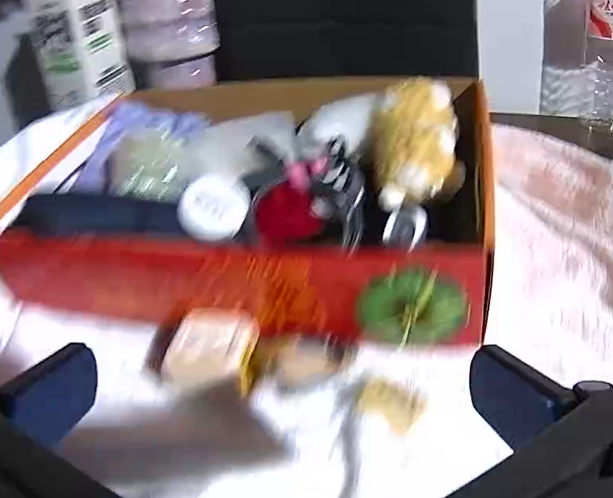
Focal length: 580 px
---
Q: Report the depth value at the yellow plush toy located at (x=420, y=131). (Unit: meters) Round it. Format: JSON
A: {"estimate_m": 0.35}
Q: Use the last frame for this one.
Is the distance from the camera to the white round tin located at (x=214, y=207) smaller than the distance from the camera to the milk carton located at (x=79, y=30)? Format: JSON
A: {"estimate": true}
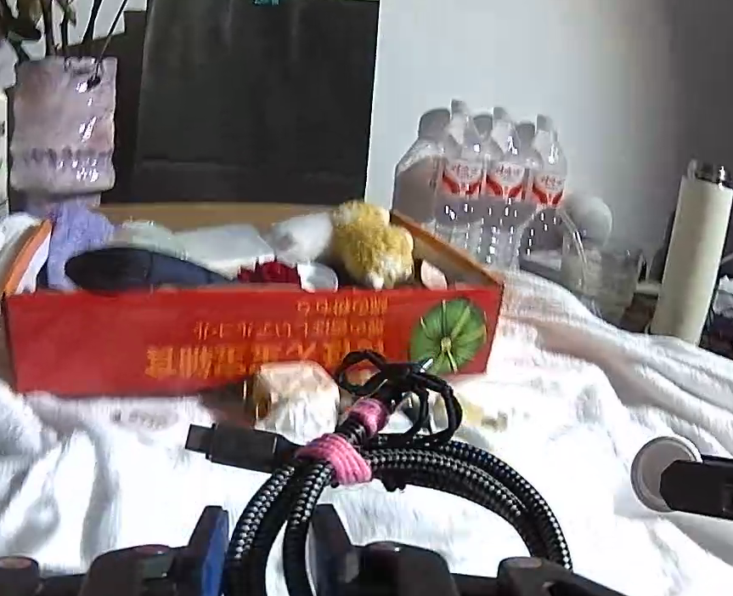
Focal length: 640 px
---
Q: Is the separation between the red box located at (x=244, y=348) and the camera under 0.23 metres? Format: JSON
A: {"estimate": false}
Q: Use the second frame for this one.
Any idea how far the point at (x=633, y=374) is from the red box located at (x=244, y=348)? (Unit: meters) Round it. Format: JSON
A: {"estimate_m": 0.29}
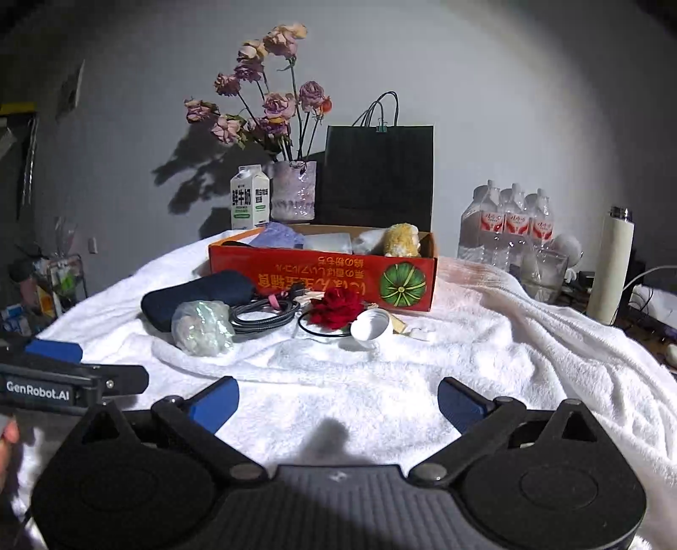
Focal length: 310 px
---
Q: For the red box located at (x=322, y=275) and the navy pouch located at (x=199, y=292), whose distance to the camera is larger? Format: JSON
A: {"estimate": "red box"}
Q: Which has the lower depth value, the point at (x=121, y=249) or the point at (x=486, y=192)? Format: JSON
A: {"estimate": "point at (x=486, y=192)"}
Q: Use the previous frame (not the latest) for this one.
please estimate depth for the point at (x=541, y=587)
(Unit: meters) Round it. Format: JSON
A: {"estimate_m": 0.09}
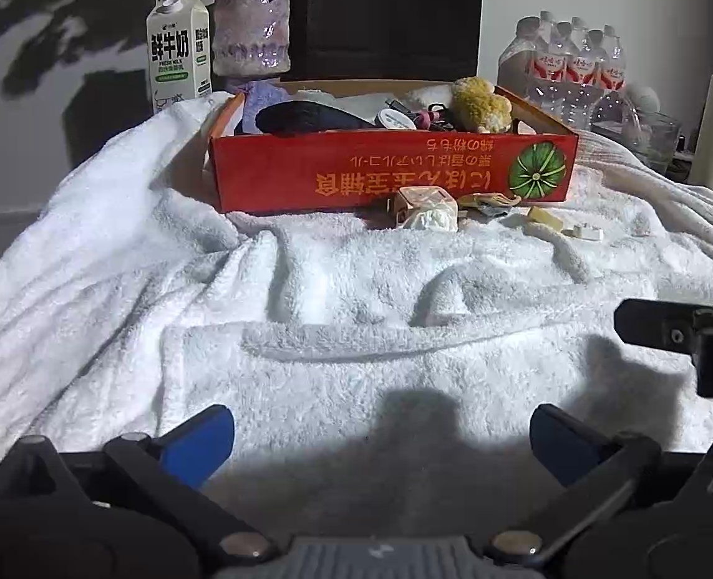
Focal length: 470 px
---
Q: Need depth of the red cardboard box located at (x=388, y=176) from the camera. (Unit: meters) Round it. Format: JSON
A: {"estimate_m": 0.37}
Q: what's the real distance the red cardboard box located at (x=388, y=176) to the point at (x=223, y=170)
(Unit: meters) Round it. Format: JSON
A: {"estimate_m": 0.13}
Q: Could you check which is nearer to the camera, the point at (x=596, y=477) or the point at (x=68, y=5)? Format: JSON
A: {"estimate": "point at (x=596, y=477)"}
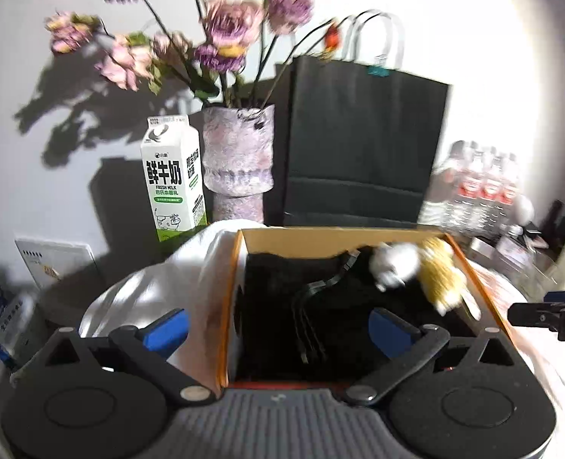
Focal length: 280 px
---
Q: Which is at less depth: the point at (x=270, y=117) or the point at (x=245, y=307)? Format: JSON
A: {"estimate": "point at (x=245, y=307)"}
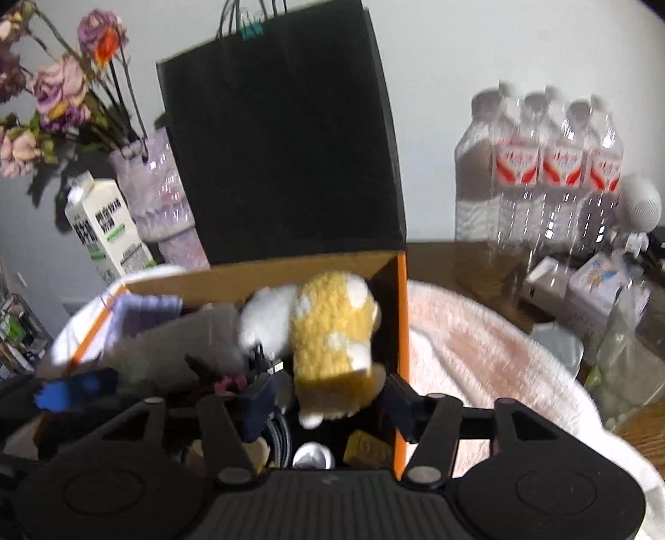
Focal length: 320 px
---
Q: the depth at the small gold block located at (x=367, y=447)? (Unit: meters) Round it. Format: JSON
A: {"estimate_m": 0.16}
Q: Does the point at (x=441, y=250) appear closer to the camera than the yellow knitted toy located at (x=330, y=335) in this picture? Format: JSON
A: {"estimate": false}
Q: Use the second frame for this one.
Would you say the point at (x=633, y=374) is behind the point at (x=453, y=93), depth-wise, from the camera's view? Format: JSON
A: {"estimate": false}
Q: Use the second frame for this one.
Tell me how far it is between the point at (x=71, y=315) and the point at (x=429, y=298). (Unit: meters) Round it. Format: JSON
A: {"estimate_m": 0.21}
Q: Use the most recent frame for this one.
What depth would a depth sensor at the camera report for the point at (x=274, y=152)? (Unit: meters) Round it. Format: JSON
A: {"estimate_m": 0.32}
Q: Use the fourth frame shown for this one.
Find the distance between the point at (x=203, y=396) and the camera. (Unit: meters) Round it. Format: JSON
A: {"estimate_m": 0.22}
